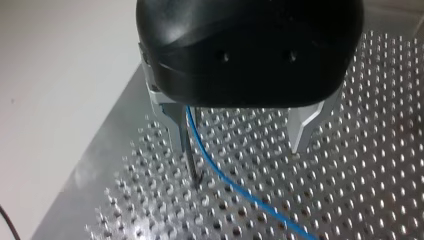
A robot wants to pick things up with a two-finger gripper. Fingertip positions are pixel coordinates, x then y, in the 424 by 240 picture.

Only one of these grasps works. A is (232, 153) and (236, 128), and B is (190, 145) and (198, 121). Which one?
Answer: B

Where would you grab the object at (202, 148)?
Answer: [[188, 145], [200, 121]]

